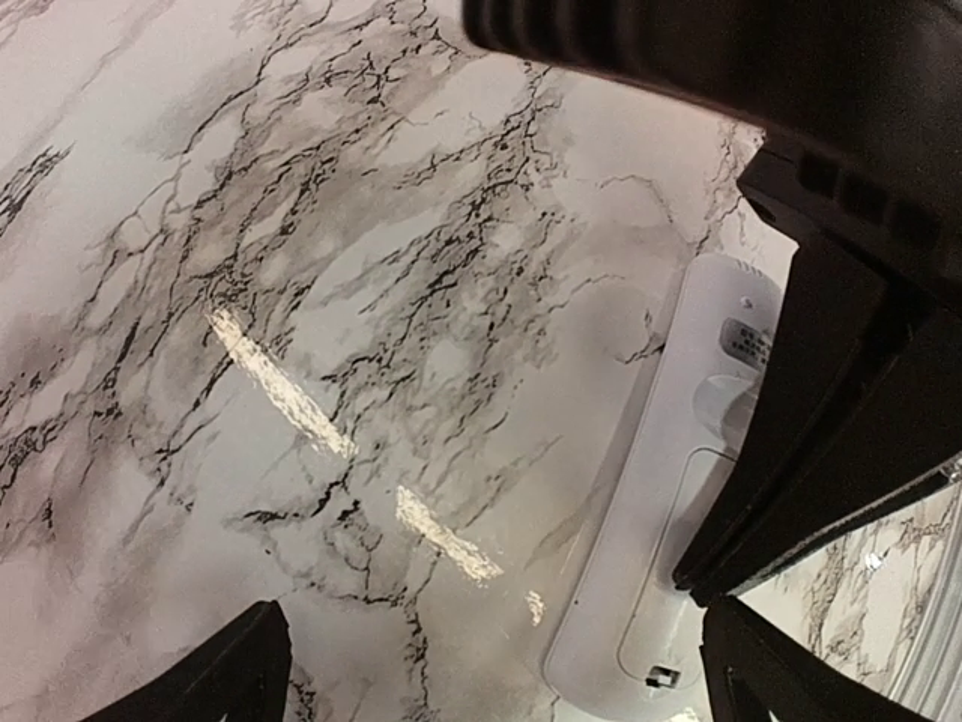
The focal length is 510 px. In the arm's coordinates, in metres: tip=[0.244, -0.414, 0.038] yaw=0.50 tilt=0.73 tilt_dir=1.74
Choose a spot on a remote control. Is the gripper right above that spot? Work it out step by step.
Remote control: at (662, 543)
Going straight down, the gripper lands at: (466, 610)
Error right in the picture ≈ 0.044 m
Error up in the picture ≈ 0.016 m
Picture right, in the arm's axes = (cos(yaw), sin(yaw)) = (cos(0.50), sin(0.50)) = (0.878, 0.479)
Picture up, in the arm's axes = (-sin(yaw), cos(yaw)) = (-0.479, 0.878)
Move = error right × picture right + error up × picture up = 0.044 × (0.878, 0.479) + 0.016 × (-0.479, 0.878) = (0.031, 0.035) m
Target = tip + move = (0.244, -0.414) + (0.031, 0.035) = (0.275, -0.379) m
Length of the move = √(0.031² + 0.035²) = 0.047 m
Lined up (within 0.02 m)? 0.047 ≥ 0.02, so no
